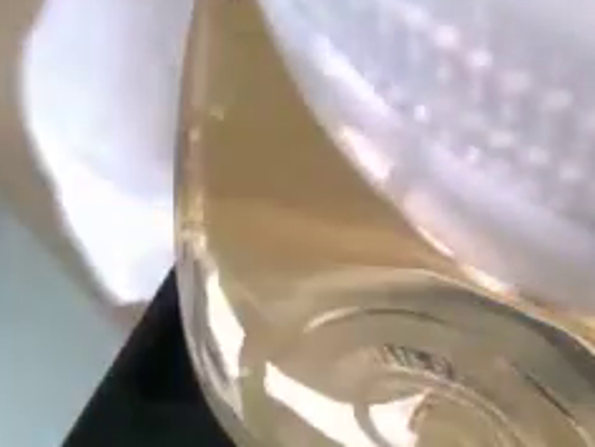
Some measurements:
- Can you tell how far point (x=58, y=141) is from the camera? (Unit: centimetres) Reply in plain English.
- Seen from the camera, point (x=58, y=141) lies at a depth of 43.5 centimetres.
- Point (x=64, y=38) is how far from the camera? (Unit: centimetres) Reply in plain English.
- The z-distance from the camera to point (x=64, y=38) is 47.1 centimetres.
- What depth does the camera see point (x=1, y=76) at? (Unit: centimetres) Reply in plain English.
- The camera sees point (x=1, y=76) at a depth of 61.2 centimetres.
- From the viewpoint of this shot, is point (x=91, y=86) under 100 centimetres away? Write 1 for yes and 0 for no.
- 1
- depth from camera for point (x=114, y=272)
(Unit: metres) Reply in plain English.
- In this image, the depth of point (x=114, y=272) is roughly 0.414 metres.
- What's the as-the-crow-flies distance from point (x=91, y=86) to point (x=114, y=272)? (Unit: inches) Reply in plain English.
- A string stretched from point (x=91, y=86) to point (x=114, y=272) would measure 4.3 inches.
